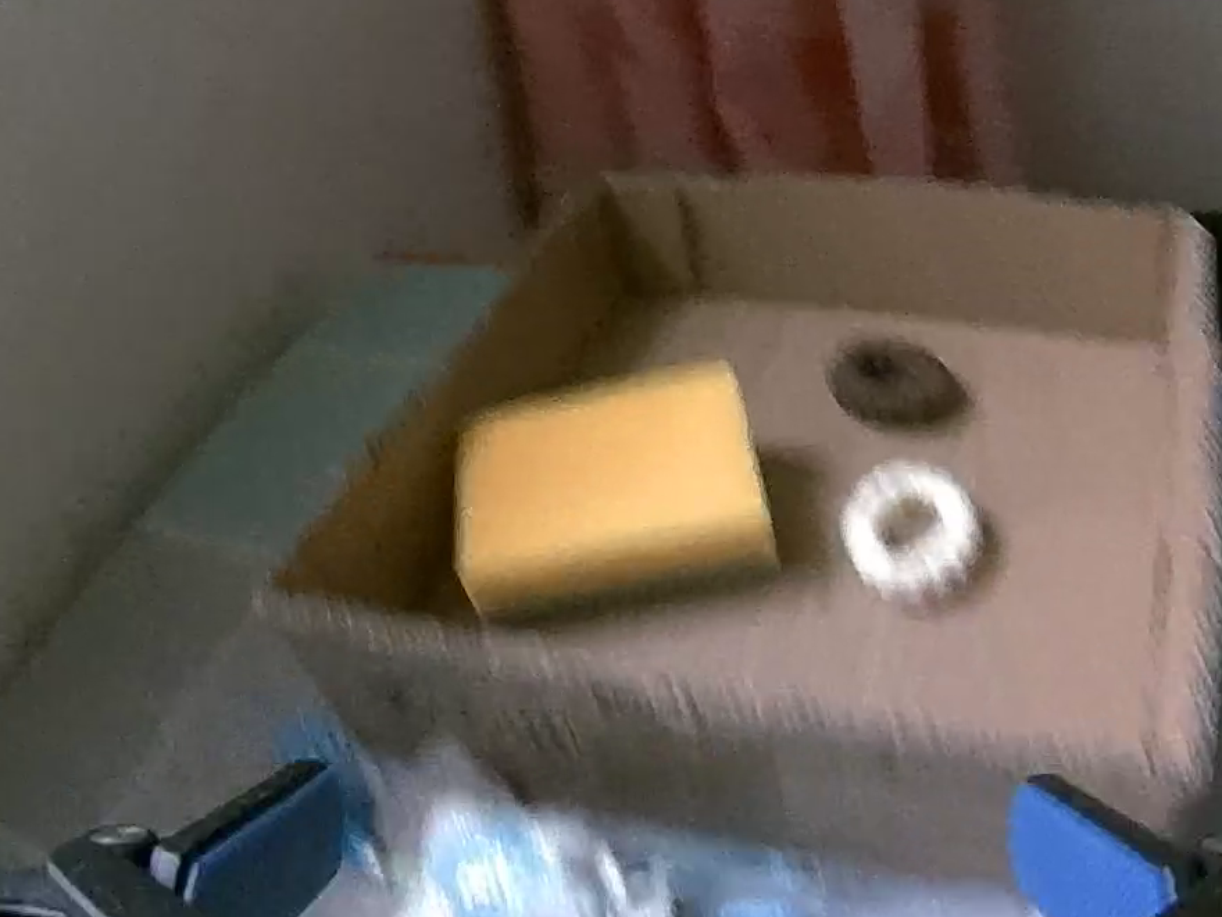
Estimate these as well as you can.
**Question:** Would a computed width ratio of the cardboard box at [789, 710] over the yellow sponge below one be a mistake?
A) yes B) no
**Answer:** A

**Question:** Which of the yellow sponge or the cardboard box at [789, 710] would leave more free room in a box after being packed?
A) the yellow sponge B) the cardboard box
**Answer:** A

